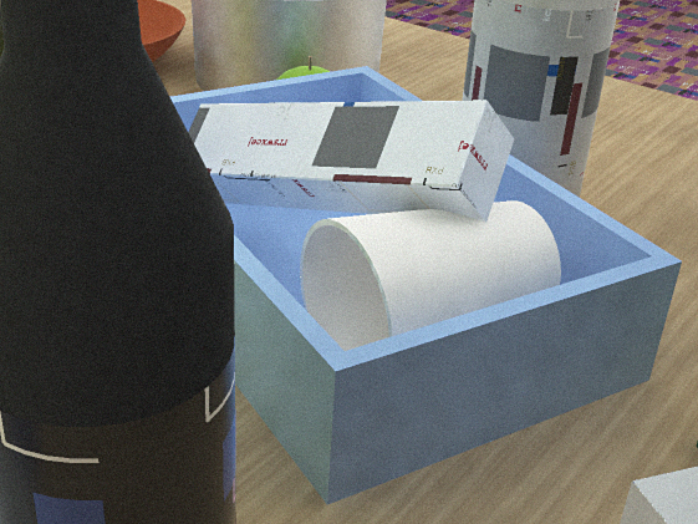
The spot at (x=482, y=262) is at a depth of 18.8 inches.
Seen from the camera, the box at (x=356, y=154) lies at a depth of 20.1 inches.
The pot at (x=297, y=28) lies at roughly 30.5 inches from the camera.
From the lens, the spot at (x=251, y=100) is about 25.7 inches away.
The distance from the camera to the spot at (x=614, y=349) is 19.4 inches.
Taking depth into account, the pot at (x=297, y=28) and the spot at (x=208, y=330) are 22.0 inches apart.
